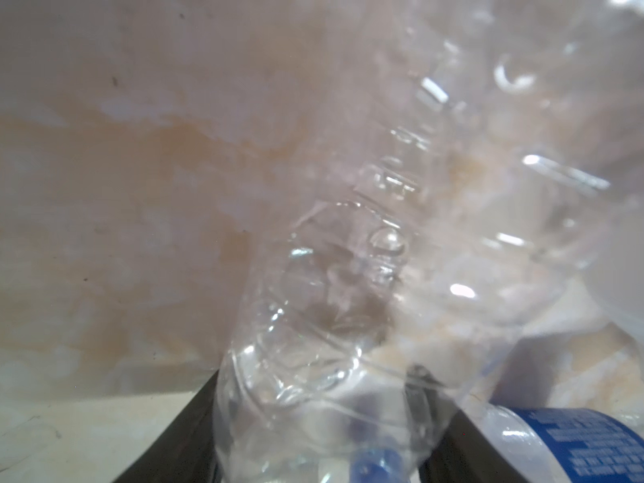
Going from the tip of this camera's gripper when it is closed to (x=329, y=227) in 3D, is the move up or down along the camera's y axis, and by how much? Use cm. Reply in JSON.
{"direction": "up", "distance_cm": 5.1}

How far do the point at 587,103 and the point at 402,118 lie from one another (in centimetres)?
6.3

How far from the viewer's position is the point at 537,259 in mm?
106

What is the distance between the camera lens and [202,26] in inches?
2.30

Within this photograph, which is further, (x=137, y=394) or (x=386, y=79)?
(x=137, y=394)

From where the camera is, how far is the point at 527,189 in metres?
0.093

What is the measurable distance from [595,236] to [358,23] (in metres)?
0.118

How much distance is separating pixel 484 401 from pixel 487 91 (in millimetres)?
131

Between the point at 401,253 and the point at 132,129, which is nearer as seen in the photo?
the point at 132,129

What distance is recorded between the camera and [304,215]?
8.0 centimetres

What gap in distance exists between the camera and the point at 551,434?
0.112m

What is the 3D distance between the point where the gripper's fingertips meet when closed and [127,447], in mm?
74

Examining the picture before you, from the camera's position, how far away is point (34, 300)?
0.074 meters

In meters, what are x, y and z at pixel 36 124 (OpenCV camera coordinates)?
(-0.065, -0.025, 0.059)

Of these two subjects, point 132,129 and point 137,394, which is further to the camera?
point 137,394

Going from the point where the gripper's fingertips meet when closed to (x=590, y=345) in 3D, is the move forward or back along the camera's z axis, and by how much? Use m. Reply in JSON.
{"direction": "forward", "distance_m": 0.040}

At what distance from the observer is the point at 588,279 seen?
116mm

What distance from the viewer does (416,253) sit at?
0.308 ft

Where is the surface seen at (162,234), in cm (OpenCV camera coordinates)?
(-4.4, -0.2, 7.5)

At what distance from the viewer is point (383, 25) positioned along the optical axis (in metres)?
0.065

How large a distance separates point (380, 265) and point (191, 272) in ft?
0.196

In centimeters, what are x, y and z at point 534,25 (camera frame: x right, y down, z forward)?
(5.8, -5.6, 7.2)

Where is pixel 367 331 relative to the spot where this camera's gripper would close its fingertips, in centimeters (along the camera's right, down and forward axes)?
(1.8, -1.7, 0.3)

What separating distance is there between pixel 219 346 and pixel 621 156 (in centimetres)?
15.3

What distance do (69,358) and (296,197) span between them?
0.084 m
